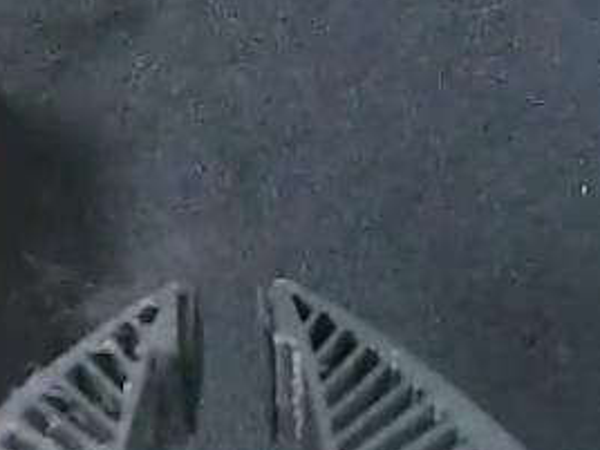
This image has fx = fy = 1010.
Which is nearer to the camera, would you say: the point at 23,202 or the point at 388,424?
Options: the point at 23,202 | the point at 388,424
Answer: the point at 388,424
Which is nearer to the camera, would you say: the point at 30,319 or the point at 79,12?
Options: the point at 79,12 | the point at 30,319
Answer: the point at 30,319
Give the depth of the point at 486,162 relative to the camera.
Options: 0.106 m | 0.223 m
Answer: 0.223 m
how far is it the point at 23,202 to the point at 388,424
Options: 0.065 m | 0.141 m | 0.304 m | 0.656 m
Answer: 0.141 m
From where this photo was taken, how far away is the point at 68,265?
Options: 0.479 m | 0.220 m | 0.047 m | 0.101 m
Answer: 0.220 m
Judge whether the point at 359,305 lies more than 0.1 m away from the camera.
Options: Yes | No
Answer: Yes
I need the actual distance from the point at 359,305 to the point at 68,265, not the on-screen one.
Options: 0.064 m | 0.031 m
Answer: 0.064 m
